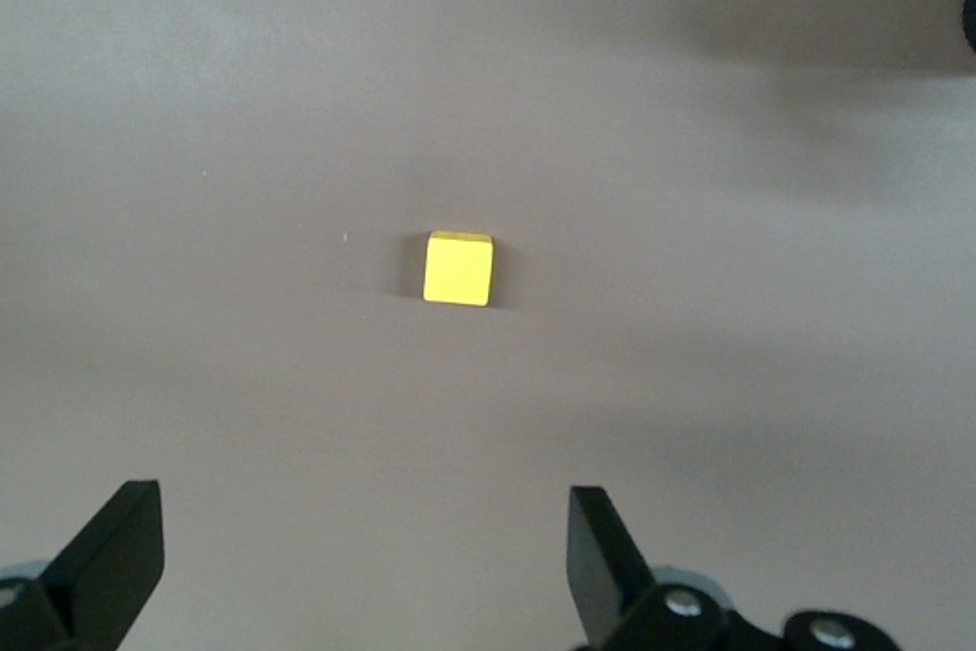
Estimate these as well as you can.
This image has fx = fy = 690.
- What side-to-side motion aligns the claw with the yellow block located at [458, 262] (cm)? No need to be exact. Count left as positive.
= -5
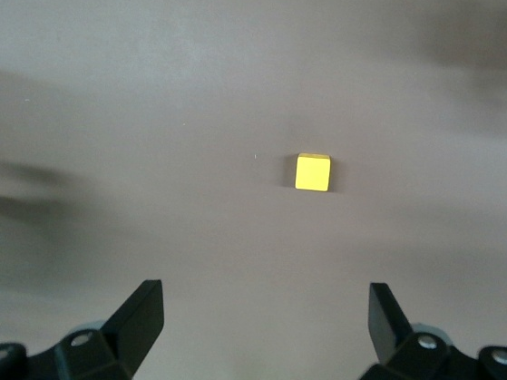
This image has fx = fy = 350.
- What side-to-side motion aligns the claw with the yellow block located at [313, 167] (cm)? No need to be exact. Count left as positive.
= -5
